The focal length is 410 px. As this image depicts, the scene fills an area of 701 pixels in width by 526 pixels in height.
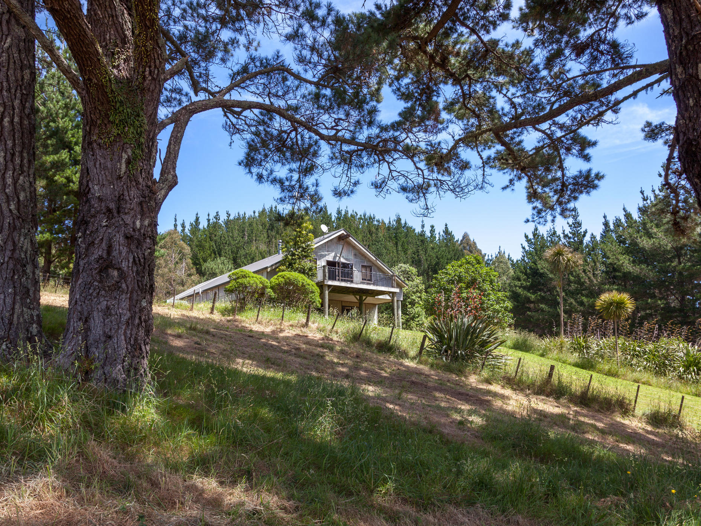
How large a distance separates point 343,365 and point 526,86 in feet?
19.8

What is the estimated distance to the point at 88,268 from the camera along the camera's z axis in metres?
3.34

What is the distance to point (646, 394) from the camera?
34.3 ft

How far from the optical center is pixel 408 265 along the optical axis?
1522 inches

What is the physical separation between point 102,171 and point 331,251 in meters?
23.5

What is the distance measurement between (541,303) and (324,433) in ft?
128

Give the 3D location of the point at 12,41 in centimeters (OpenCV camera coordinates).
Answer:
(-310, -203, 374)

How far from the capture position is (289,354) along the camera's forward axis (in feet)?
27.0

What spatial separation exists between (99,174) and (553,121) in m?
6.16

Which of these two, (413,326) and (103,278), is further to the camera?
(413,326)

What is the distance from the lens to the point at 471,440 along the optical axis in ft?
14.5

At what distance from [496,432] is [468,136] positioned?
425cm

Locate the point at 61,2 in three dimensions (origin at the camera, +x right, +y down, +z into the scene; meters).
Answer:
(-2.07, -1.87, 2.93)

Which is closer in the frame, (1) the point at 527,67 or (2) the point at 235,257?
(1) the point at 527,67

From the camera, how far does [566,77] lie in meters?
6.22

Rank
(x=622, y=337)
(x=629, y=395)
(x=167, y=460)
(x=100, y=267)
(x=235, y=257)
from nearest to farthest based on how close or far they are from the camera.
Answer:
(x=167, y=460)
(x=100, y=267)
(x=629, y=395)
(x=622, y=337)
(x=235, y=257)

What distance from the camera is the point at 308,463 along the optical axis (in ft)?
9.89

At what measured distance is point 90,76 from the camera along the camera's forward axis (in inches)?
129

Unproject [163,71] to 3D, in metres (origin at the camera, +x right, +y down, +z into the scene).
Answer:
(-1.77, -1.81, 3.85)

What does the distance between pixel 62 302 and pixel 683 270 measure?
34596mm

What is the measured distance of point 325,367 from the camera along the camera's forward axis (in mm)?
7581

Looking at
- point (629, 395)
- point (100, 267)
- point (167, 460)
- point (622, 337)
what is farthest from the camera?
point (622, 337)

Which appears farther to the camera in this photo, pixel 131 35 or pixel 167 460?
pixel 131 35
